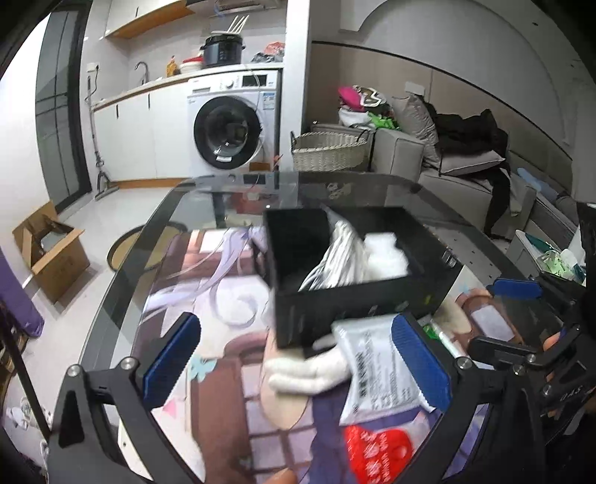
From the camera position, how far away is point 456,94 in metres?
1.317

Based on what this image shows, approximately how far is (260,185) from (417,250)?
0.383 m

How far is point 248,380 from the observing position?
0.160 meters

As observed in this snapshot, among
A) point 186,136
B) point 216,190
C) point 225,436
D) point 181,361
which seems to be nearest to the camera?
point 181,361

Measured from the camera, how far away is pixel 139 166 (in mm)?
1538

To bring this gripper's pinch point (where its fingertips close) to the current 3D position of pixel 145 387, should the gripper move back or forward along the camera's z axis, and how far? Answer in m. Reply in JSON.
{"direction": "back", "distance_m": 0.079}

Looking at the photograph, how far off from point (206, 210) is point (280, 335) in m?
0.304

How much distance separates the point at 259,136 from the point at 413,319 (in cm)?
133.4

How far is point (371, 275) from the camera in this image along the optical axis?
0.692 ft

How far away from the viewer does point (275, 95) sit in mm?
1132

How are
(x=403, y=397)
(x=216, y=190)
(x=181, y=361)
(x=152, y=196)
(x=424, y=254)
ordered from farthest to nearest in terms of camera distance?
(x=152, y=196) > (x=216, y=190) > (x=424, y=254) > (x=403, y=397) > (x=181, y=361)

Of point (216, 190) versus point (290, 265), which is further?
point (216, 190)

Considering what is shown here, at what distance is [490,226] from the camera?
1.181m

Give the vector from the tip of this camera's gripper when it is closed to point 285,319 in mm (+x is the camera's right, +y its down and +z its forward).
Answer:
(-8, 17, 28)

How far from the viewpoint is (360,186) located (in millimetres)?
544

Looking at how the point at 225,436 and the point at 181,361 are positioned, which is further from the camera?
the point at 225,436

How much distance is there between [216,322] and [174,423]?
0.355ft

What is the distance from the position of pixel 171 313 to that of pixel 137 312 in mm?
46

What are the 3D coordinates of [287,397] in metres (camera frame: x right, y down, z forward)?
(-0.008, 0.116, 0.150)

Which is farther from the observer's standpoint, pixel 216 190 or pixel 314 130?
pixel 314 130

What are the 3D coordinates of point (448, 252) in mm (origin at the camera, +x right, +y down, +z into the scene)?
(153, 5, 194)

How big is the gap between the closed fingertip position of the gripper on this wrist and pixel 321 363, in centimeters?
6.0

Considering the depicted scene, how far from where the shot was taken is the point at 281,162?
4.586 ft

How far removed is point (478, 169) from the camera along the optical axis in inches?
42.00

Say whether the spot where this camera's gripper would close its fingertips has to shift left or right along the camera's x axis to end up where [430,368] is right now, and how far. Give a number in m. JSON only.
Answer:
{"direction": "right", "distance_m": 0.051}

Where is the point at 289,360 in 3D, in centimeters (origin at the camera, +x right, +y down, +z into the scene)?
(-0.5, 8.5, 15.7)

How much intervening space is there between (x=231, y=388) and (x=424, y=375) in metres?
0.145
